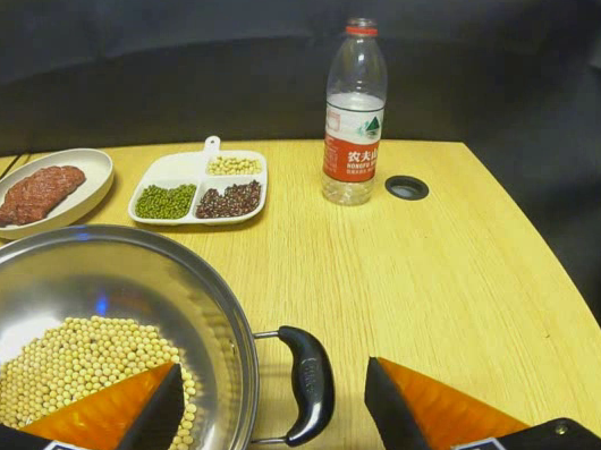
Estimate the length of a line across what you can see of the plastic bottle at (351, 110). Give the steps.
True size ≈ 5.7 cm
Opposite edges: (326, 108), (383, 114)
Apparent size = √((383 − 326)² + (114 − 108)²) = 57 px
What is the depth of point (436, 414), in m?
0.094
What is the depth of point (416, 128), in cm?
52.2
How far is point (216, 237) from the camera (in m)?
0.373
